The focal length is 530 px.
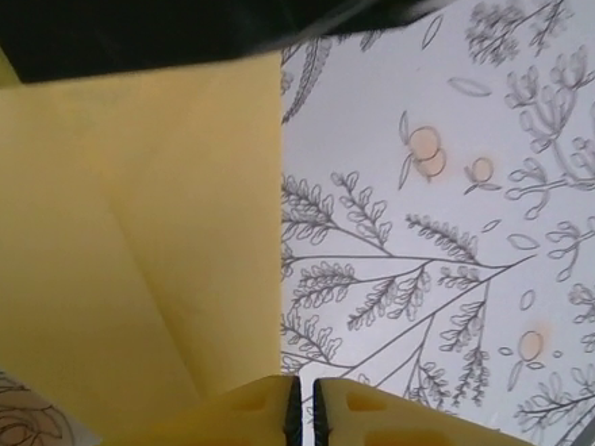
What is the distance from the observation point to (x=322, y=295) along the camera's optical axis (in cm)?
13.0

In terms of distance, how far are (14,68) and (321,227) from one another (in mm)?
78

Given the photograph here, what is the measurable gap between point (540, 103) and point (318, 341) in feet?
0.31

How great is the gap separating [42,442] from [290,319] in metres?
0.06

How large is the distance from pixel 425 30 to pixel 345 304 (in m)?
0.07

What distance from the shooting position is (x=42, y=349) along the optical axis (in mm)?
99

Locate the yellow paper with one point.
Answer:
[65,248]

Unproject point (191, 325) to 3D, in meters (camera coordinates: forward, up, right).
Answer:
(0.108, -0.021, -0.022)

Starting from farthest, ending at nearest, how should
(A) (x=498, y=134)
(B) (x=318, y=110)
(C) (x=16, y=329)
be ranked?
1. (A) (x=498, y=134)
2. (B) (x=318, y=110)
3. (C) (x=16, y=329)

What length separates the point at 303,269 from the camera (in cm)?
12.8

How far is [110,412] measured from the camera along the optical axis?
0.345 ft

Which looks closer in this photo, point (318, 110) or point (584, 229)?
point (318, 110)

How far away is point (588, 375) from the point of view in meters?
0.17

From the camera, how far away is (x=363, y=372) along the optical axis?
0.14m

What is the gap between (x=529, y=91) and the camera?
15.1 cm

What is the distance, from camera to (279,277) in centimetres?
12.5

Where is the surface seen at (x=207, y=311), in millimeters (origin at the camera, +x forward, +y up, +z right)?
(110, -18, -19)

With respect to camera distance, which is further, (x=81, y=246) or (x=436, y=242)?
(x=436, y=242)
